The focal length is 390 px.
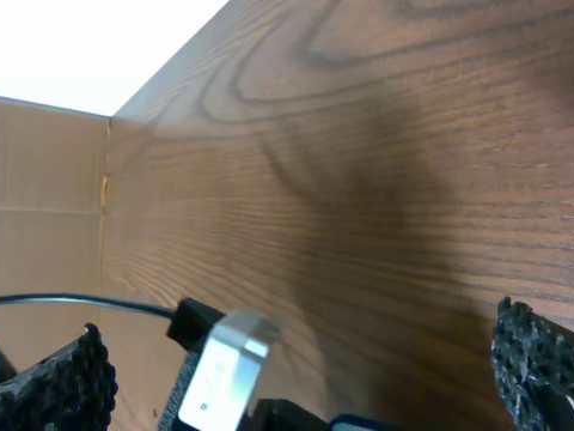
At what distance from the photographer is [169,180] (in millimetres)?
529

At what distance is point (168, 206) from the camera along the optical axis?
52.8 cm

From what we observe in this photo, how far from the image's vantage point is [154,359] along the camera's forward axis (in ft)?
1.764

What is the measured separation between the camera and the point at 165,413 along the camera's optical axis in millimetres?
176

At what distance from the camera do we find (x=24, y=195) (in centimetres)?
79.3

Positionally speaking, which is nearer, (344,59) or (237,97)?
(344,59)

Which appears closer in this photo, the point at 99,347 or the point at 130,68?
the point at 99,347

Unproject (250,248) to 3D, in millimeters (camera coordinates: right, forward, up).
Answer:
(-32, 347, -29)

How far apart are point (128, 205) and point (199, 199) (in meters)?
0.316

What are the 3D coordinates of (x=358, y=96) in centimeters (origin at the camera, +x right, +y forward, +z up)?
(4.6, 24.8, 7.6)

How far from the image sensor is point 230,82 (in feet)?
1.297

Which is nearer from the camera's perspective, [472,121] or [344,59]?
[472,121]

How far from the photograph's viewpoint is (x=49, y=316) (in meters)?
0.824

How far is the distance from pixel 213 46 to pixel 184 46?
9.6 cm

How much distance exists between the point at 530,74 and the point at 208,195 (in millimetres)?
324

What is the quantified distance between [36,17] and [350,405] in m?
0.557

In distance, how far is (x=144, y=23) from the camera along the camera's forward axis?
18.59 inches

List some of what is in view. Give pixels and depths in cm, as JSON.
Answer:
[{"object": "silver-white block", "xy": [223, 371], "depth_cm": 15.6}, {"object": "cardboard wall", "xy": [6, 205], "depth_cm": 77.6}]
